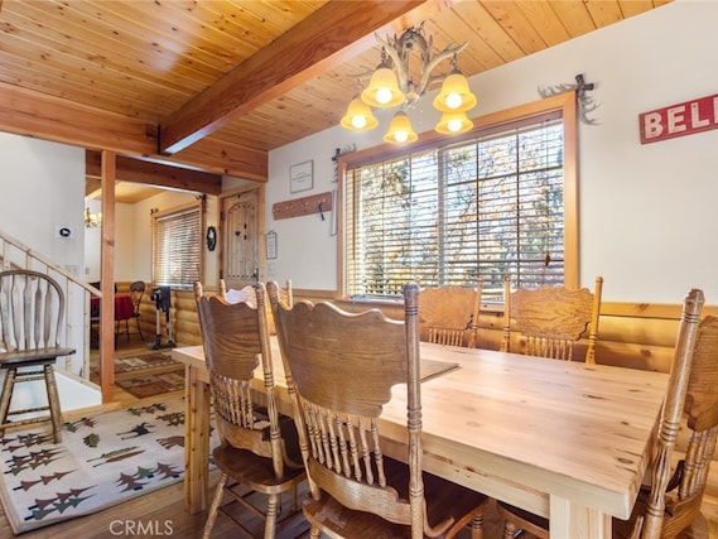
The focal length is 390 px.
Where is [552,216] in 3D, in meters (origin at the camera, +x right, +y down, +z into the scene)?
(1.14, -0.31, 2.30)

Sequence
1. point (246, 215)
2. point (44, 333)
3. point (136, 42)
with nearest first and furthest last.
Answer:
point (136, 42) → point (44, 333) → point (246, 215)

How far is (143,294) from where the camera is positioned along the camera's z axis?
7.05 metres

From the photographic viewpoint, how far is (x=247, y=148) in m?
4.05

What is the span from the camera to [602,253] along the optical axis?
210 centimetres

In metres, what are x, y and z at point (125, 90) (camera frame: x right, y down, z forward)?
(-1.67, -1.28, 2.81)

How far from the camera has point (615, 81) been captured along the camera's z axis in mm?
2059

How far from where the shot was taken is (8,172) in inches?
131

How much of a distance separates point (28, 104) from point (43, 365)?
1876mm

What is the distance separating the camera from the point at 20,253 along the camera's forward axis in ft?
10.9

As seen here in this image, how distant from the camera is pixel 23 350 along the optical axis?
2.75 meters

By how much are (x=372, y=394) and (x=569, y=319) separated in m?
1.30

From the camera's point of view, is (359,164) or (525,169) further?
(359,164)

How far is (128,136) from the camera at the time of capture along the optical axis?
130 inches

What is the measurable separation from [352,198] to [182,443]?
2.25 m

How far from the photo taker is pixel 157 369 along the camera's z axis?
4523 mm

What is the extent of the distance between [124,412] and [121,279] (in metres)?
5.37

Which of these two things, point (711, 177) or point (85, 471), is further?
point (85, 471)

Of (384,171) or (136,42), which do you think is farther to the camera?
(384,171)

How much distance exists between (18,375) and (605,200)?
387cm

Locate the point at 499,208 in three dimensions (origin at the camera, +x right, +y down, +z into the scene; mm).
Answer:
(901, -390, 2500)

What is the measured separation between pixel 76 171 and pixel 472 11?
364 cm

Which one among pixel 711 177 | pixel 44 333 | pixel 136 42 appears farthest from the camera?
pixel 44 333
